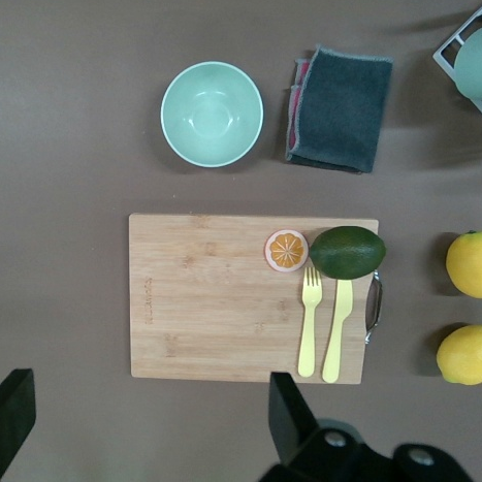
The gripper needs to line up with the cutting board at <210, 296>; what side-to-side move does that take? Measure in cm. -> 5.3 to the right
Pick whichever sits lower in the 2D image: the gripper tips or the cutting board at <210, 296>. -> the gripper tips
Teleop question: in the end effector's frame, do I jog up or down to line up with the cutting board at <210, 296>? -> down
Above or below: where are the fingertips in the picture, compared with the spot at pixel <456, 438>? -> above
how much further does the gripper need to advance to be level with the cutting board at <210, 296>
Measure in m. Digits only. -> 0.387
